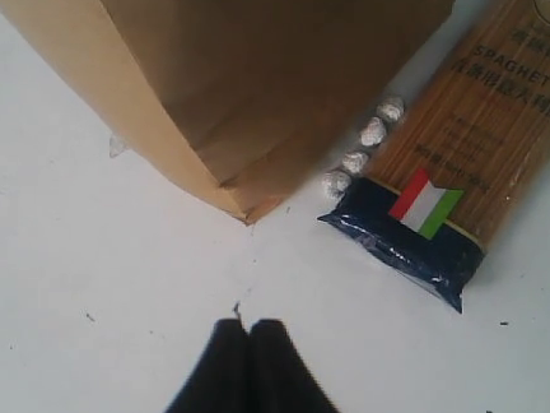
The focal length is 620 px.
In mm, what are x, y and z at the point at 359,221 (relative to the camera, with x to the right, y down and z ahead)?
(52, 9, 389)

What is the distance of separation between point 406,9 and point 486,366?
0.213 metres

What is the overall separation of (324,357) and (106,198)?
0.186 metres

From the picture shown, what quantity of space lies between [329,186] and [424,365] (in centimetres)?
12.3

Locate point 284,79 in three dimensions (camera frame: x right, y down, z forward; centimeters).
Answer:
(0.5, -6.2, 30.8)

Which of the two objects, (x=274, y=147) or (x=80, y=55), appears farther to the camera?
(x=274, y=147)

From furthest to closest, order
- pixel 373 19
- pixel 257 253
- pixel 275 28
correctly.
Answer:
pixel 257 253 → pixel 373 19 → pixel 275 28

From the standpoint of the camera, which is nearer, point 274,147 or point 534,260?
point 274,147

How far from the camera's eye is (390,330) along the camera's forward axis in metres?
0.392

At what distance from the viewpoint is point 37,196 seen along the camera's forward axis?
1.462 ft

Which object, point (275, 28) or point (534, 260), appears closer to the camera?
point (275, 28)

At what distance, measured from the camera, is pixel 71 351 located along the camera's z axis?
40.8cm

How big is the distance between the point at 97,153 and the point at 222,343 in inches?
14.62

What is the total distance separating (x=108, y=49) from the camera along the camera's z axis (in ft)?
0.742

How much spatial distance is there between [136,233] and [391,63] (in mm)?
204

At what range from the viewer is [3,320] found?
42.0cm

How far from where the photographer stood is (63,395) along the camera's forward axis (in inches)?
15.74

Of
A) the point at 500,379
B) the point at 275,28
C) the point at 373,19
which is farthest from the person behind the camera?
the point at 500,379

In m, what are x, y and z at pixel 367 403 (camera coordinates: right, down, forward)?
(0.055, 0.117, 0.380)

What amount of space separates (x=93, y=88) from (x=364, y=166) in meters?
0.194

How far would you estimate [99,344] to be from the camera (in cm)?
40.7

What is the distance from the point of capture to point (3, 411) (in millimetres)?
401

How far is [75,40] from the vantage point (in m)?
0.233
